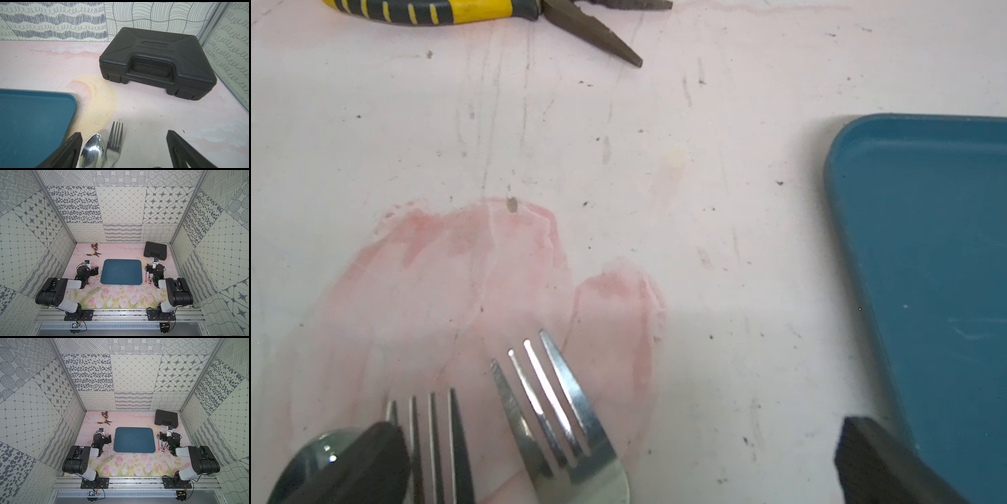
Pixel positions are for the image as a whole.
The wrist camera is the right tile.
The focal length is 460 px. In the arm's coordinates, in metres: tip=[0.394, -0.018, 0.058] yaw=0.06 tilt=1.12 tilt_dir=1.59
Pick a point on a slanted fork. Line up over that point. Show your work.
Slanted fork: at (563, 444)
Where the gripper would land: (614, 475)
Offset right in the image ≈ -0.015 m
Offset up in the image ≈ 0.008 m
Image right, in the arm's axes = (cos(yaw), sin(yaw)) = (cos(0.06), sin(0.06)) = (0.998, 0.060)
Image up, in the arm's axes = (-sin(yaw), cos(yaw)) = (-0.060, 0.998)
Move = offset right × image right + offset up × image up = -0.015 × (0.998, 0.060) + 0.008 × (-0.060, 0.998) = (-0.015, 0.007) m
Target = tip + move = (0.394, -0.018) + (-0.015, 0.007) = (0.379, -0.011) m
Length of the move = √((-0.015)² + 0.007²) = 0.017 m
Lined up before moving (within 0.02 m)? 0.017 < 0.02, so yes
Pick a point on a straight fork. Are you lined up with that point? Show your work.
Straight fork: at (434, 468)
Where the gripper would land: (614, 475)
Offset right in the image ≈ -0.049 m
Offset up in the image ≈ 0.002 m
Image right, in the arm's axes = (cos(yaw), sin(yaw)) = (cos(0.06), sin(0.06)) = (0.998, 0.060)
Image up, in the arm's axes = (-sin(yaw), cos(yaw)) = (-0.060, 0.998)
Move = offset right × image right + offset up × image up = -0.049 × (0.998, 0.060) + 0.002 × (-0.060, 0.998) = (-0.049, -0.001) m
Target = tip + move = (0.394, -0.018) + (-0.049, -0.001) = (0.345, -0.019) m
Length of the move = √((-0.049)² + (-0.001)²) = 0.049 m
Lined up (within 0.02 m)? 0.049 ≥ 0.02, so no
